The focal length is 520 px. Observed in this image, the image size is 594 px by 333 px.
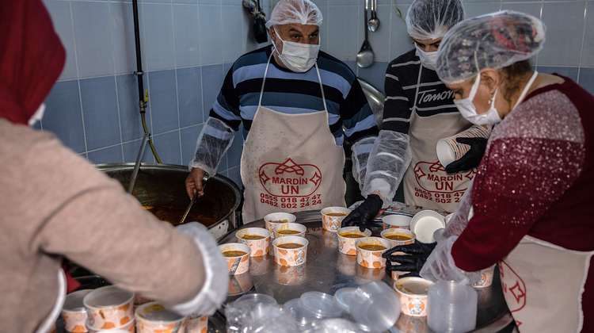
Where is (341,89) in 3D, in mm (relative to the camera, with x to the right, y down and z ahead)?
(210, -362, 2424)

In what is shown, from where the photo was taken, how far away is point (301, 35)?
2334 mm

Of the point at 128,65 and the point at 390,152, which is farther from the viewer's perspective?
the point at 128,65

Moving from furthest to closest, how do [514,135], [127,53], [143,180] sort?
[127,53], [143,180], [514,135]

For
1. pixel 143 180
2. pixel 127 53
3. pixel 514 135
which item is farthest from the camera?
pixel 127 53

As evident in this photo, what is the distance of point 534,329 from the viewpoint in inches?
53.8

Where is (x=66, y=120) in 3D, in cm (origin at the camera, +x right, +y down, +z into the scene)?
(-107, -21, 241)

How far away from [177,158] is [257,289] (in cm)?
181

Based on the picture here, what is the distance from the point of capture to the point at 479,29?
4.43 ft

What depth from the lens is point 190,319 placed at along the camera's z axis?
122 cm

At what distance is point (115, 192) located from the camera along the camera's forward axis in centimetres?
78

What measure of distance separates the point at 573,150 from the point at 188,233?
2.87 feet

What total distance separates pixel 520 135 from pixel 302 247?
2.42 ft

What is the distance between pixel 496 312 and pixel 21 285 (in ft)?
3.76

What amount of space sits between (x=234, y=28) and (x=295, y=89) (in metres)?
1.24

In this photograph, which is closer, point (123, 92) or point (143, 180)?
point (143, 180)

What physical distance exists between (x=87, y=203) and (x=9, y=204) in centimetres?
11

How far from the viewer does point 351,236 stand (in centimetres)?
179

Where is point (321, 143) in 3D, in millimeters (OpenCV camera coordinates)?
(116, -112, 2482)

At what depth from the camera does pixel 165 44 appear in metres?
2.94

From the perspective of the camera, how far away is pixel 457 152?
7.10 feet

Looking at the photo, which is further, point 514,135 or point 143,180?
point 143,180

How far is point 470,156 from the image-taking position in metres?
2.19
